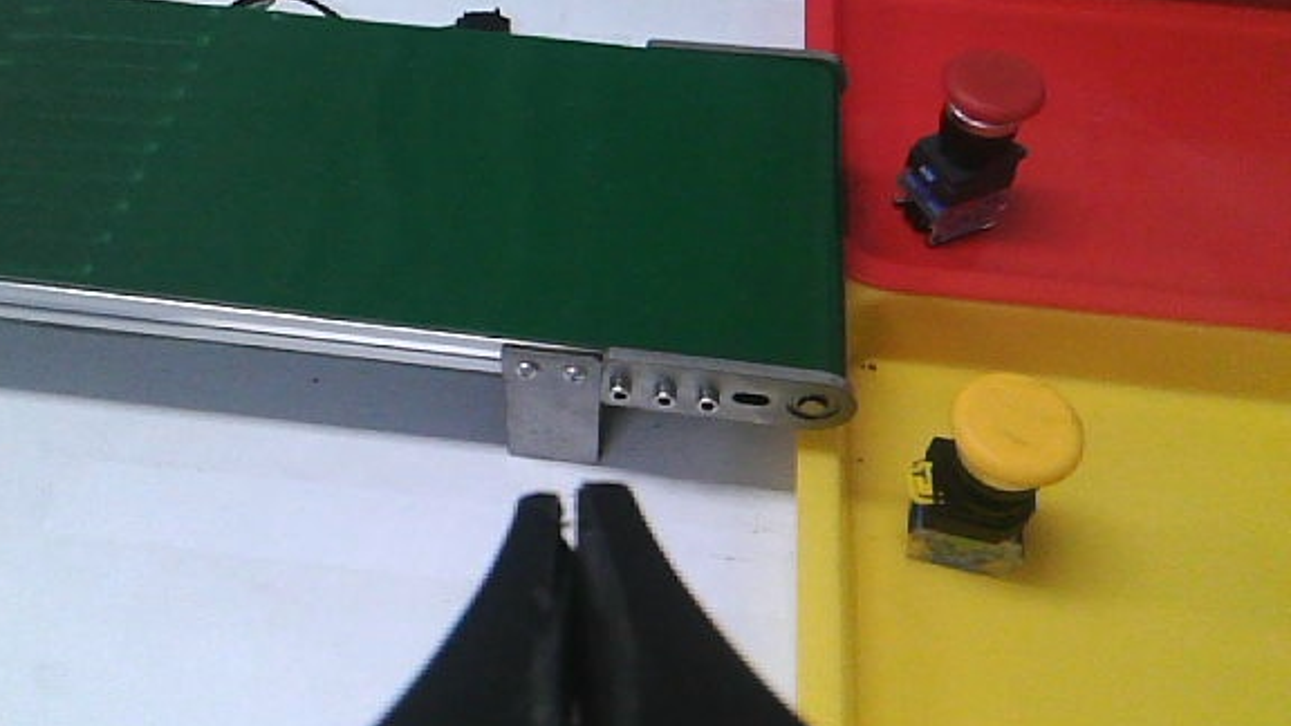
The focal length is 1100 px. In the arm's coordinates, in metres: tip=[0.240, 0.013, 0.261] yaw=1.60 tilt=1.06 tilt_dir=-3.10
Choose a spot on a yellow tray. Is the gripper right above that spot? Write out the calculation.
Yellow tray: pixel (1099, 691)
Where the gripper would land: below the picture
Offset right in the picture ~ 0.154 m
Offset up in the picture ~ 0.077 m
Picture right, in the arm's axes = (cos(yaw), sin(yaw)) = (cos(1.60), sin(1.60)) = (-0.029, 1.000)
Picture up, in the arm's axes = (-sin(yaw), cos(yaw)) = (-1.000, -0.029)
Move = offset right * picture right + offset up * picture up = 0.154 * (-0.029, 1.000) + 0.077 * (-1.000, -0.029) = (-0.081, 0.152) m
Goal = tip + move = (0.240, 0.013) + (-0.081, 0.152) = (0.159, 0.165) m
Distance to move = sqrt((-0.081)**2 + 0.152**2) = 0.172 m
Lined up (within 0.02 m)? 0.172 >= 0.02, so no
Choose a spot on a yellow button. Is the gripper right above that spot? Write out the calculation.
Yellow button: pixel (1014, 429)
Where the gripper would land: below the picture
Offset right in the picture ~ 0.122 m
Offset up in the picture ~ 0.125 m
Picture right, in the arm's axes = (cos(yaw), sin(yaw)) = (cos(1.60), sin(1.60)) = (-0.029, 1.000)
Picture up, in the arm's axes = (-sin(yaw), cos(yaw)) = (-1.000, -0.029)
Move = offset right * picture right + offset up * picture up = 0.122 * (-0.029, 1.000) + 0.125 * (-1.000, -0.029) = (-0.129, 0.118) m
Goal = tip + move = (0.240, 0.013) + (-0.129, 0.118) = (0.111, 0.131) m
Distance to move = sqrt((-0.129)**2 + 0.118**2) = 0.175 m
Lined up (within 0.02 m)? 0.175 >= 0.02, so no
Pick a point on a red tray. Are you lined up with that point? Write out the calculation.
Red tray: pixel (1148, 209)
Where the gripper would land: below the picture
Offset right in the picture ~ 0.236 m
Offset up in the picture ~ 0.278 m
Picture right, in the arm's axes = (cos(yaw), sin(yaw)) = (cos(1.60), sin(1.60)) = (-0.029, 1.000)
Picture up, in the arm's axes = (-sin(yaw), cos(yaw)) = (-1.000, -0.029)
Move = offset right * picture right + offset up * picture up = 0.236 * (-0.029, 1.000) + 0.278 * (-1.000, -0.029) = (-0.285, 0.228) m
Goal = tip + move = (0.240, 0.013) + (-0.285, 0.228) = (-0.045, 0.241) m
Distance to move = sqrt((-0.285)**2 + 0.228**2) = 0.365 m
Lined up (within 0.02 m)? 0.365 >= 0.02, so no
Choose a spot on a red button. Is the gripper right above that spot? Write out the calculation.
Red button: pixel (994, 88)
Where the gripper would land: below the picture
Offset right in the picture ~ 0.151 m
Offset up in the picture ~ 0.271 m
Picture right, in the arm's axes = (cos(yaw), sin(yaw)) = (cos(1.60), sin(1.60)) = (-0.029, 1.000)
Picture up, in the arm's axes = (-sin(yaw), cos(yaw)) = (-1.000, -0.029)
Move = offset right * picture right + offset up * picture up = 0.151 * (-0.029, 1.000) + 0.271 * (-1.000, -0.029) = (-0.275, 0.143) m
Goal = tip + move = (0.240, 0.013) + (-0.275, 0.143) = (-0.035, 0.156) m
Distance to move = sqrt((-0.275)**2 + 0.143**2) = 0.310 m
Lined up (within 0.02 m)? 0.310 >= 0.02, so no
